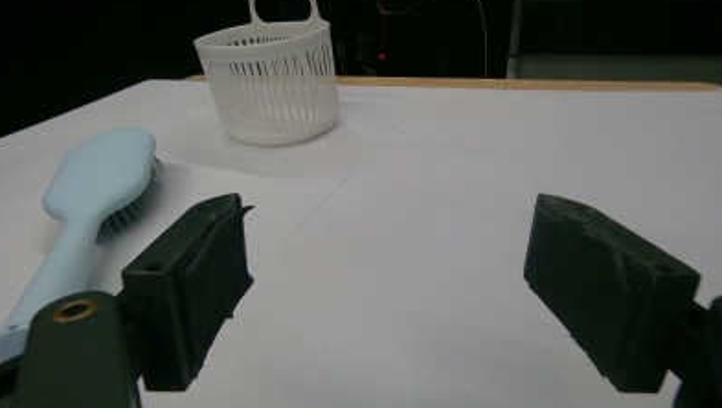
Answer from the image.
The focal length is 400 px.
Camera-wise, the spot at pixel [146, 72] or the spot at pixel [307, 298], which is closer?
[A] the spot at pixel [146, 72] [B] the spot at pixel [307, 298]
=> [B] the spot at pixel [307, 298]
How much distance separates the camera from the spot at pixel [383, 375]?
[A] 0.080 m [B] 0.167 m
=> [B] 0.167 m
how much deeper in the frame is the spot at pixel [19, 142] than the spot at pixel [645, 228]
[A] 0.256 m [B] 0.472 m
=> [A] 0.256 m
